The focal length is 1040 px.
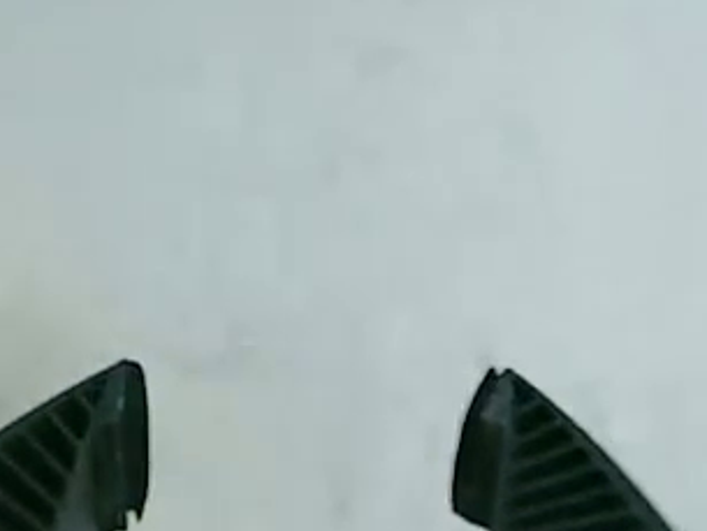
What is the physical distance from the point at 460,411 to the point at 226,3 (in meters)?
0.154

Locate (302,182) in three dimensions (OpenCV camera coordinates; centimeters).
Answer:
(-1.5, -2.5, 30.9)

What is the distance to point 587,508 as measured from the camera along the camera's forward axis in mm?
109

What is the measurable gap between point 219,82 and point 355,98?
4.3 cm

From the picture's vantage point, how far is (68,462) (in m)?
0.116

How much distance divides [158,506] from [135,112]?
0.401 ft

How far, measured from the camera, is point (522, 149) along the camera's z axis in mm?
323

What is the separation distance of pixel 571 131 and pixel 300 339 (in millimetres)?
110

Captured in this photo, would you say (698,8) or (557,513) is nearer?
(557,513)

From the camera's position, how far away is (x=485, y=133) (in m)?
0.324

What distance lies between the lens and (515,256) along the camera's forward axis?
0.999ft

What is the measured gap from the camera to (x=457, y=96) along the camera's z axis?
33.0cm

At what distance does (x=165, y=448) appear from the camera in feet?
0.871

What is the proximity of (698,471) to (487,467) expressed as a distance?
0.564 ft

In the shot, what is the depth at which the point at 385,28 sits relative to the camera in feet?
1.117

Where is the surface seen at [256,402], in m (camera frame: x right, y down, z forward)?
(-0.026, 0.036, 0.274)

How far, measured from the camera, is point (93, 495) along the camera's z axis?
0.398 ft

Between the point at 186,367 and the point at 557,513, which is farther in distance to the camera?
the point at 186,367

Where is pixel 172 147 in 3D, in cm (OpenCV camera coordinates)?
(-5.4, -3.6, 31.0)

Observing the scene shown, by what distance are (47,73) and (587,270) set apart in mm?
173
